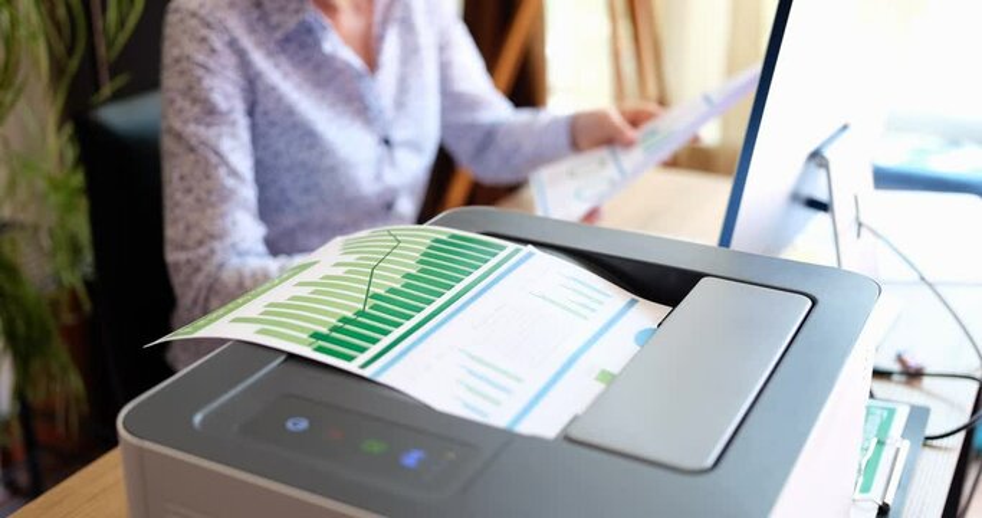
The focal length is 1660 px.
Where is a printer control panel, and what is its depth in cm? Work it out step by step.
Location: (360, 445)
Endpoints: (245, 422), (466, 468)
Apparent size = √((466 - 245)² + (468 - 422)²) = 226 px
Real size ≈ 10.0 cm
Depth = focal length · real size / apparent size = 1660 · 10.0 / 226 = 73.5 cm
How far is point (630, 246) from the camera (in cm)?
92.6
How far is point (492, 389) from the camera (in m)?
0.78
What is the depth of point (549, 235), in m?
0.94
